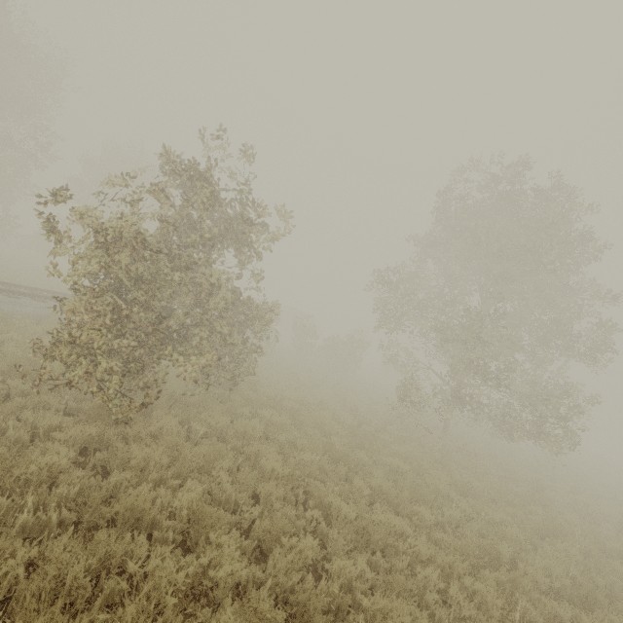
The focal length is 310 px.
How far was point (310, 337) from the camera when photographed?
29.0 metres

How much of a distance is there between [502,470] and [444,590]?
1214 centimetres

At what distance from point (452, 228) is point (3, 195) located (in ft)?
106

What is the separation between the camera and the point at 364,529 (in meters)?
6.38

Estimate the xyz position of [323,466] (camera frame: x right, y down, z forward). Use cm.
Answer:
(31, 397, 796)

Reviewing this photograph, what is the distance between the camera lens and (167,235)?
314 inches

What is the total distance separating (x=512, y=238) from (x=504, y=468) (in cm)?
1078

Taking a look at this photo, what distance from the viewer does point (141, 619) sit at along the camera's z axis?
10.7 feet

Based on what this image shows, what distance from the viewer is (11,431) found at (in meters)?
5.09

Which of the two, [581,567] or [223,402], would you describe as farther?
[223,402]

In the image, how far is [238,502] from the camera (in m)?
5.67

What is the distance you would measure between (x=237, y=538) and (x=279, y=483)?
5.80ft

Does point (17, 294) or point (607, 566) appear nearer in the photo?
point (607, 566)

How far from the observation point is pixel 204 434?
8070 mm

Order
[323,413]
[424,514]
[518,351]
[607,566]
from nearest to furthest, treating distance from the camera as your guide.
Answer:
1. [424,514]
2. [607,566]
3. [323,413]
4. [518,351]

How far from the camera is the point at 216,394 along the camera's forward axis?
10594mm

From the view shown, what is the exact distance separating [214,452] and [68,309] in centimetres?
390

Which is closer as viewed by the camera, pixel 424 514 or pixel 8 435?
pixel 8 435

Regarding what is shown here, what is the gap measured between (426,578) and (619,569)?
6.98 m

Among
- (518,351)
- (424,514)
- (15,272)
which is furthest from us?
(15,272)

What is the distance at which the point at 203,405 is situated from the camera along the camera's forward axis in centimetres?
891

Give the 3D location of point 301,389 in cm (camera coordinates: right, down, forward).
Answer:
(-49, 375, 1490)

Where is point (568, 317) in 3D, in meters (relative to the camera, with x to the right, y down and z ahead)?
(12.80, 0.32, 15.54)
